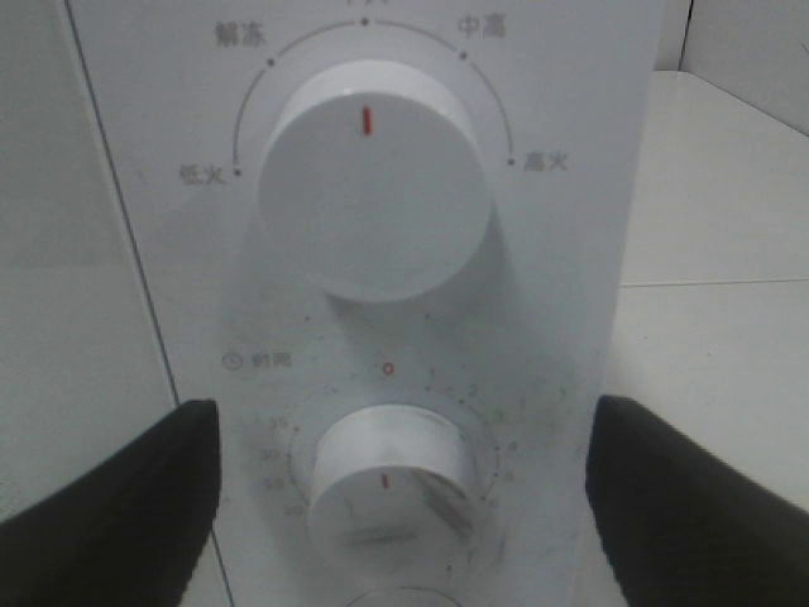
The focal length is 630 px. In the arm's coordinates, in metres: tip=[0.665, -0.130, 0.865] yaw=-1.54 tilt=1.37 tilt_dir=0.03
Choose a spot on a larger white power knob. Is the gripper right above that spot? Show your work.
Larger white power knob: pixel (372, 183)
Spot straight below the gripper: (405, 443)
Offset right in the image ≈ -0.005 m
Offset up in the image ≈ 0.004 m
Image right, in the arm's axes = (cos(yaw), sin(yaw)) = (cos(-1.54), sin(-1.54)) = (0.031, -1.000)
Image up, in the arm's axes = (-sin(yaw), cos(yaw)) = (1.000, 0.031)
Move = offset right × image right + offset up × image up = -0.005 × (0.031, -1.000) + 0.004 × (1.000, 0.031) = (0.004, 0.005) m
Goal = tip + move = (0.665, -0.130) + (0.004, 0.005) = (0.669, -0.125) m
Length of the move = √(0.004² + 0.005²) = 0.006 m
Lined up (within 0.02 m)? 0.006 < 0.02, so yes
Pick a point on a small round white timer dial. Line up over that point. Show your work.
Small round white timer dial: pixel (391, 487)
Spot straight below the gripper: (405, 443)
Offset right in the image ≈ -0.003 m
Offset up in the image ≈ 0.000 m
Image right, in the arm's axes = (cos(yaw), sin(yaw)) = (cos(-1.54), sin(-1.54)) = (0.031, -1.000)
Image up, in the arm's axes = (-sin(yaw), cos(yaw)) = (1.000, 0.031)
Move = offset right × image right + offset up × image up = -0.003 × (0.031, -1.000) + 0.000 × (1.000, 0.031) = (0.000, 0.003) m
Goal = tip + move = (0.665, -0.130) + (0.000, 0.003) = (0.665, -0.127) m
Length of the move = √(0.000² + 0.003²) = 0.003 m
Lined up before moving (within 0.02 m)? 0.003 < 0.02, so yes
